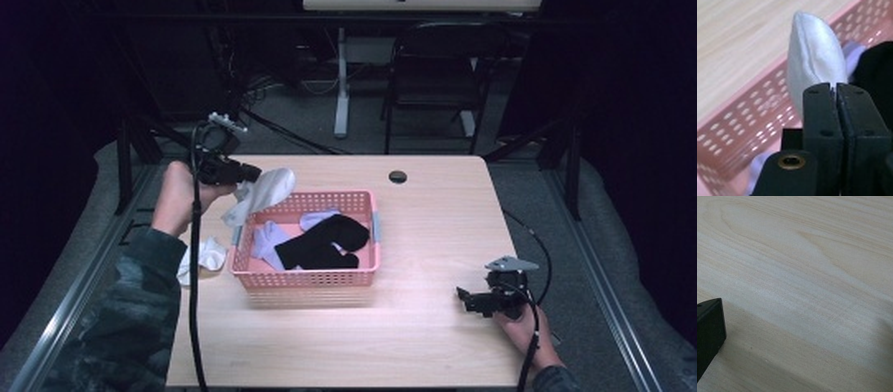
**Estimate, in the real 3D scene, the distance from the spot at x=754, y=17 to the spot at x=713, y=48. Report lengths in centimeters.**
6.4

**Please report the distance between the lens and the spot at x=812, y=12. Report lengths in centimeters.**
41.6

**For this image, is the camera closer to the spot at x=889, y=98 or not, when compared with the spot at x=699, y=74? Write 1 for yes and 0 for no.**
1

**From the camera's point of view, which is nearer: the spot at x=702, y=29 or the spot at x=697, y=157?**
spot at x=697, y=157

**camera to the spot at x=754, y=17 distance pls
Report lengths in centimeters.**
42.0

